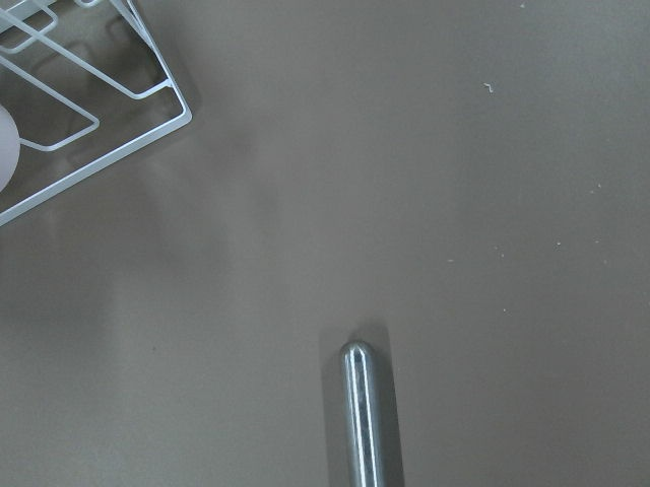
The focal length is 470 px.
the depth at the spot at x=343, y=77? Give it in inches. Around 13.1 inches.
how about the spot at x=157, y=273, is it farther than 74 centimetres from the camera no
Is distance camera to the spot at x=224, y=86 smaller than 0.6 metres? yes
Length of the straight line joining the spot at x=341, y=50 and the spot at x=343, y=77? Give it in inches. approx 0.8 inches
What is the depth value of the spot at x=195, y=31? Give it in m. Approximately 0.338 metres.
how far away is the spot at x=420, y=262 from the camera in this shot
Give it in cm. Maybe 32.4 centimetres.
